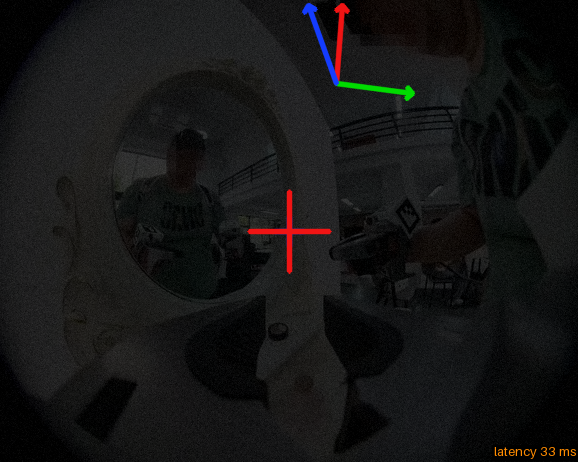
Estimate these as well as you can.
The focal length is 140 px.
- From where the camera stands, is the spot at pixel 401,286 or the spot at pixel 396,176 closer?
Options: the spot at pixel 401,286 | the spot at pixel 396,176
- the spot at pixel 401,286
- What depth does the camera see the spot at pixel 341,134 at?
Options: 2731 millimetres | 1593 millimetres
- 2731 millimetres
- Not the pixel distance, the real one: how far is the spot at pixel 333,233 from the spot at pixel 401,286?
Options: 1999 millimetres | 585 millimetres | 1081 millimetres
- 1081 millimetres
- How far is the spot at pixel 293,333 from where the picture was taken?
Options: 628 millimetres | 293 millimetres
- 293 millimetres
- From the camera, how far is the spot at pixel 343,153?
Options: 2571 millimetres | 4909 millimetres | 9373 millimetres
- 2571 millimetres
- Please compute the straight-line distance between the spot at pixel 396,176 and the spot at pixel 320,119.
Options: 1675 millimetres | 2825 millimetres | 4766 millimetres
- 2825 millimetres
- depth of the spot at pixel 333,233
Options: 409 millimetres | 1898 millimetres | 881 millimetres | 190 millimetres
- 881 millimetres
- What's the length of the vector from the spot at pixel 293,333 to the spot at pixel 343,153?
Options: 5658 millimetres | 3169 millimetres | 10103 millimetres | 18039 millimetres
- 3169 millimetres
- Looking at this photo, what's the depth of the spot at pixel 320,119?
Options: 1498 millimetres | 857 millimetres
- 857 millimetres
